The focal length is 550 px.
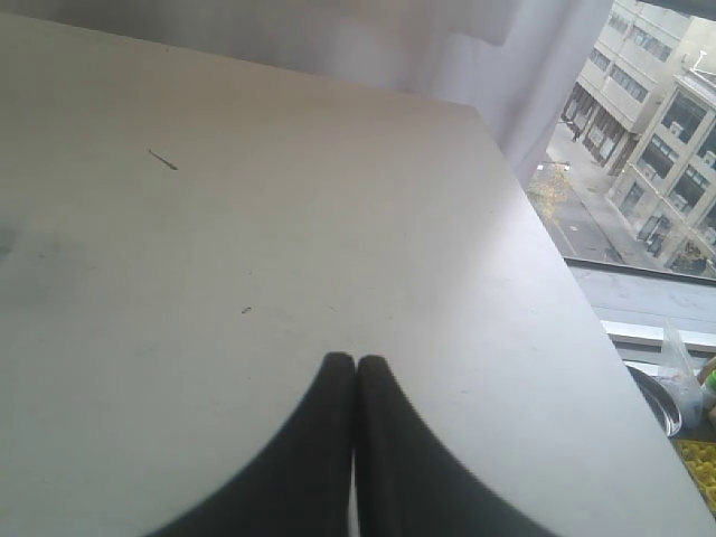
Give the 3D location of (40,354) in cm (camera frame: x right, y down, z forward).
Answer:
(-14.0, 4.7, 24.6)

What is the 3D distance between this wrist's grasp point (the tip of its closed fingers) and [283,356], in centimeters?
15.7

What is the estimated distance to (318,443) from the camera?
8.0 centimetres

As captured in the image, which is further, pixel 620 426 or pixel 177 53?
pixel 177 53

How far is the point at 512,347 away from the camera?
1.020ft

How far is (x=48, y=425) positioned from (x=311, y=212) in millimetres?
214

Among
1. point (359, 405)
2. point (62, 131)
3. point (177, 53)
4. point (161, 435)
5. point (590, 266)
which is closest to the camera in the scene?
point (359, 405)

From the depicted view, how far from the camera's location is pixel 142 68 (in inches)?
21.19

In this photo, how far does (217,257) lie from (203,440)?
0.125 metres

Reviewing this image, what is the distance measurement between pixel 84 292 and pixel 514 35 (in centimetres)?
54.6

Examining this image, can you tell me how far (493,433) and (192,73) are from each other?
18.04 inches

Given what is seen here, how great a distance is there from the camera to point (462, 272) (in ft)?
1.191

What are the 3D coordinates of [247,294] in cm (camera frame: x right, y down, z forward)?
(-6.1, 2.7, 30.5)

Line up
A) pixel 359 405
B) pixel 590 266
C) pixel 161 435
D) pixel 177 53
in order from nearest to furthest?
pixel 359 405
pixel 161 435
pixel 177 53
pixel 590 266

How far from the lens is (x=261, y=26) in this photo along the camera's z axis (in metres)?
0.615

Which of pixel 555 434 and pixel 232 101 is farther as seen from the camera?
pixel 232 101

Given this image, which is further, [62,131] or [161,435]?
[62,131]

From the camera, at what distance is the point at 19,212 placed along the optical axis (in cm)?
32.5

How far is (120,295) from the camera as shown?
28.5 centimetres

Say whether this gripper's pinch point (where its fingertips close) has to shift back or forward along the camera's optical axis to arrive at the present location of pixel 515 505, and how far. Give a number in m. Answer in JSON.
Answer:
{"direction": "forward", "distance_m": 0.108}

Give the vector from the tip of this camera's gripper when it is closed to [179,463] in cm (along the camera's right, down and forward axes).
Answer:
(-6.9, 5.2, 9.6)

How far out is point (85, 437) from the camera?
0.217 metres

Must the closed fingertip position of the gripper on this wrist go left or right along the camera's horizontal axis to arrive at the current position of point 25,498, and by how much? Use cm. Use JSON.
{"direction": "left", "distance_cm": 11.6}

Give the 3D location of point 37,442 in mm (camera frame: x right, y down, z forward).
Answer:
(-122, 74, 212)

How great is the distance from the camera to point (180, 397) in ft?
0.790

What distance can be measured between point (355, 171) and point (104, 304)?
9.18 inches
